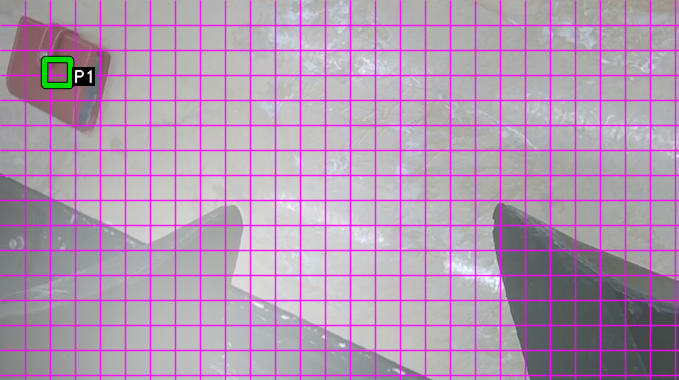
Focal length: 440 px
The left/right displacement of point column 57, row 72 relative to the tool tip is 10.7 in left.
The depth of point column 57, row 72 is 15.1 in.
